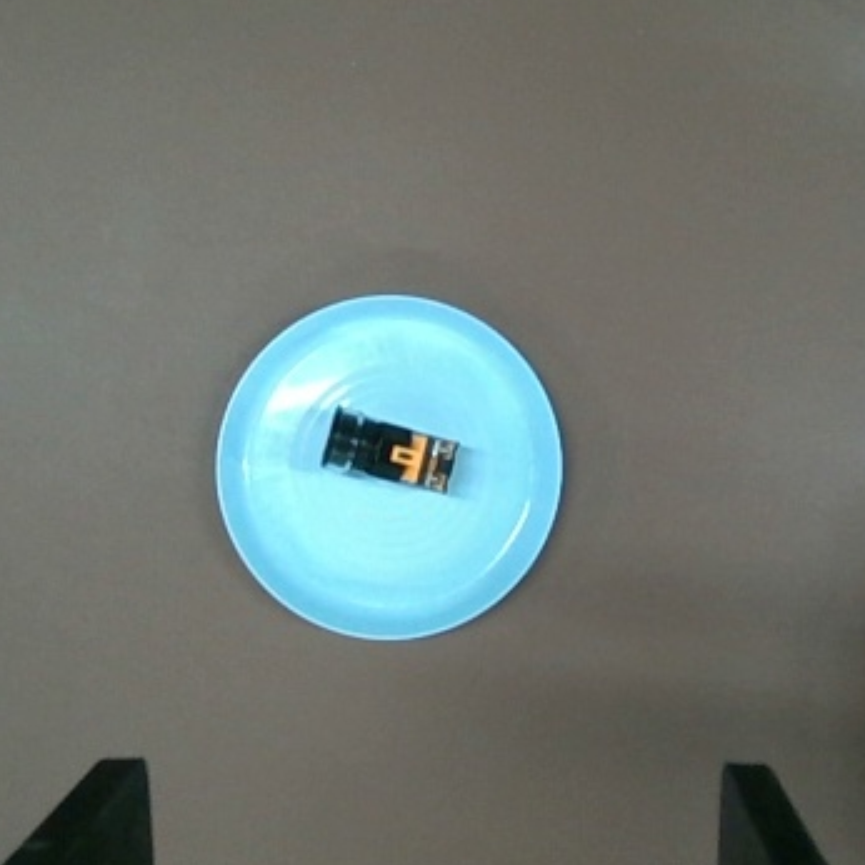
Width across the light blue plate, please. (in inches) 7.3 in
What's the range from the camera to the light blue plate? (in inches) 21.1 in
